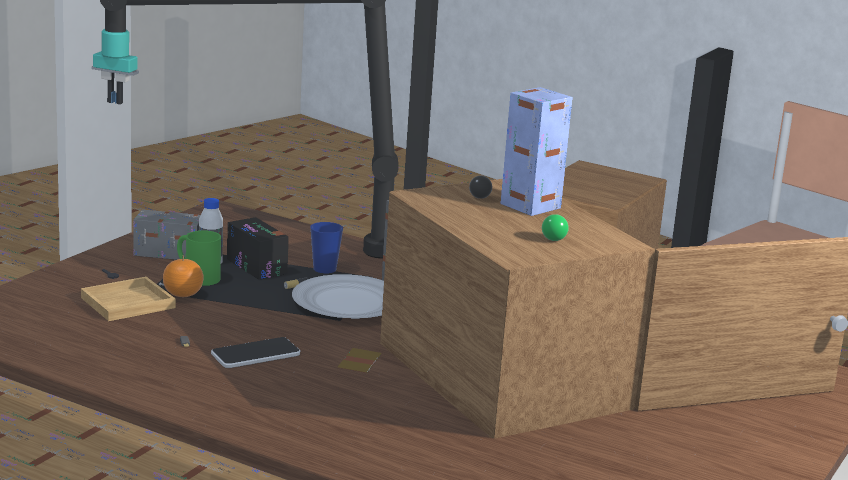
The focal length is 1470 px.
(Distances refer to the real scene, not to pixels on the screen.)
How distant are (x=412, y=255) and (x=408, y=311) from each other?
10.3 cm

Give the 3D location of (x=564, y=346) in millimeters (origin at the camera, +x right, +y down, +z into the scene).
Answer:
(222, 168, 2318)

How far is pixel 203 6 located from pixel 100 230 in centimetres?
184.8

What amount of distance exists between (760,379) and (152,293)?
1.12 metres

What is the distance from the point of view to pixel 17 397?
4.19 metres

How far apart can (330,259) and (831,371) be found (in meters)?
0.98

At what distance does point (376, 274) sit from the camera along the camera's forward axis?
2930 mm

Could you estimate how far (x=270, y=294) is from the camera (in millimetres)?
2795

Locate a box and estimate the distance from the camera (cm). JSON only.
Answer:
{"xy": [161, 233], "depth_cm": 291.2}

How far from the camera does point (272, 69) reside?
6.95 metres

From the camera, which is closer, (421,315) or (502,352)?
(502,352)

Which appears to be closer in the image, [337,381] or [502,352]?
[502,352]

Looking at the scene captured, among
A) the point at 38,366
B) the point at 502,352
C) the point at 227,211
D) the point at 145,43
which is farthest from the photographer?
the point at 145,43

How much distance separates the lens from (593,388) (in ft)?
7.81

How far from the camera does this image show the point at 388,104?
9.578 ft

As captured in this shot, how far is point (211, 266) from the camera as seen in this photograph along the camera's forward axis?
2806mm

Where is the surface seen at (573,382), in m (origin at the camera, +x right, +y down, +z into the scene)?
(0.240, 0.229, 2.354)

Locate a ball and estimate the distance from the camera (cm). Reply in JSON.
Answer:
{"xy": [555, 227], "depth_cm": 232.2}

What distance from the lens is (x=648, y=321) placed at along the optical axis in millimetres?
2380
